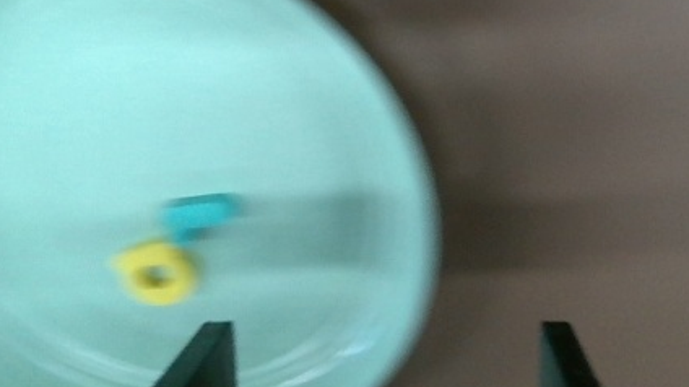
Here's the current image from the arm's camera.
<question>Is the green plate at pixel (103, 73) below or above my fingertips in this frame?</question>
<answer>Above.</answer>
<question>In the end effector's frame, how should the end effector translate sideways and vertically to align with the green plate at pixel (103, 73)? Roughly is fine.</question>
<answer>Left by 10 centimetres, up by 7 centimetres.</answer>
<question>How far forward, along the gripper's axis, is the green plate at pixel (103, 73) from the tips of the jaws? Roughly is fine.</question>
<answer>~5 centimetres.</answer>
